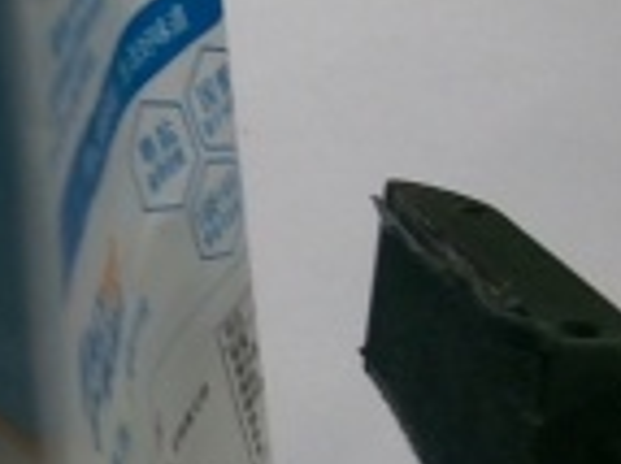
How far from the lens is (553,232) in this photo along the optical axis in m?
0.343

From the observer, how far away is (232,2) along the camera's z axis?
0.392 meters

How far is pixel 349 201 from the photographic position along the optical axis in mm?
322

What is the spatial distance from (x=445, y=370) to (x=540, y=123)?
307 millimetres

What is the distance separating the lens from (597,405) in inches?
3.27

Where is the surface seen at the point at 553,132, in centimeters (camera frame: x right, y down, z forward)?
(8.9, -3.7, 38.8)

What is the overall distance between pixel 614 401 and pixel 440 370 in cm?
1.8

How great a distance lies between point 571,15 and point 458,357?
398mm

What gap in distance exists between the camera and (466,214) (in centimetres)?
10.6

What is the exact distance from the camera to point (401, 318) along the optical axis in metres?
0.104

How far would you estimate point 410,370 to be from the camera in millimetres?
103

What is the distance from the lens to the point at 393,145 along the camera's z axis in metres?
0.352

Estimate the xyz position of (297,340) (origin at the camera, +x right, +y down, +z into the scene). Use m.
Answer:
(-0.005, 0.031, 0.271)

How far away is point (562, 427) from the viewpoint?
3.28 inches

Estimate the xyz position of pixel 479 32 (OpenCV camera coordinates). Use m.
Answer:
(0.068, -0.084, 0.428)
